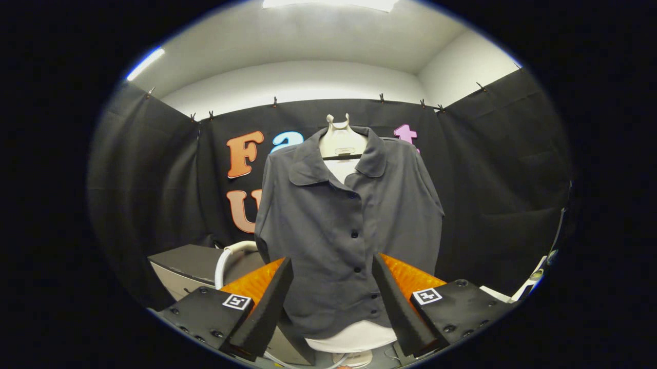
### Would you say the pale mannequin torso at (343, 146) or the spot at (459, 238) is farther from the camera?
That would be the spot at (459, 238).

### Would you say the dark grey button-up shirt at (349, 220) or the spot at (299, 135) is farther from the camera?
That would be the spot at (299, 135).

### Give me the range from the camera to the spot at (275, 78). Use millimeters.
Maybe 1152 millimeters.

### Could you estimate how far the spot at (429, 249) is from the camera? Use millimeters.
Roughly 339 millimeters from the viewpoint.

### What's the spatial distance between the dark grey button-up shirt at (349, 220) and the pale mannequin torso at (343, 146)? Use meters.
They're about 0.219 meters apart.

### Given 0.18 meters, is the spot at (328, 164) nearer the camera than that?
no

